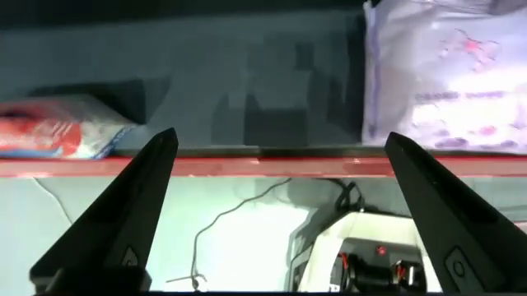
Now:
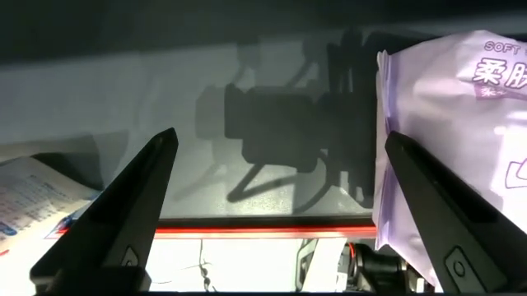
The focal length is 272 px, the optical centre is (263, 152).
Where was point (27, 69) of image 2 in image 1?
[97, 29]
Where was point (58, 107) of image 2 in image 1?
[117, 58]
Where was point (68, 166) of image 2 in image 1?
[118, 104]
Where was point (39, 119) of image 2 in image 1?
[100, 67]
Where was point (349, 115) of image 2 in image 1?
[344, 70]
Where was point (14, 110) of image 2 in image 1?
[81, 59]
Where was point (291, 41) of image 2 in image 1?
[303, 15]
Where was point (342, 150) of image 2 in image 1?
[338, 96]
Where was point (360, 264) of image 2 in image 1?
[352, 276]
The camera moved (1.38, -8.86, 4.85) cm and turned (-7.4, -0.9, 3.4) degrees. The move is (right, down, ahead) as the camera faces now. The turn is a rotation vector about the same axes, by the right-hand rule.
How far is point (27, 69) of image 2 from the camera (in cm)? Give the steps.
In image 1: (97, 29)
Lens distortion: small
Corrected for the turn = (97, 29) rotated by (7.4, 0.9, -3.4) degrees = (83, -4)
Shift in y = -4 - 69 = -73 px
Pixels from centre = -4 - 152 = -156 px
Depth = (focal length * move down - pixels from centre * move ahead) / shift = (272 * (-8.86) - (-156) * 4.85) / (-73) = (-2409.92 - (-756.6)) / (-73) = -1653.32 / (-73) = 22.6 cm
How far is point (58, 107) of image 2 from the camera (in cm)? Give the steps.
In image 1: (117, 58)
Lens distortion: small
Corrected for the turn = (117, 58) rotated by (7.4, 0.9, -3.4) degrees = (108, 27)
Shift in y = 27 - 107 = -80 px
Pixels from centre = 27 - 152 = -125 px
Depth = (focal length * move down - pixels from centre * move ahead) / shift = (272 * (-8.86) - (-125) * 4.85) / (-80) = (-2409.92 - (-606.25)) / (-80) = -1803.67 / (-80) = 22.5 cm
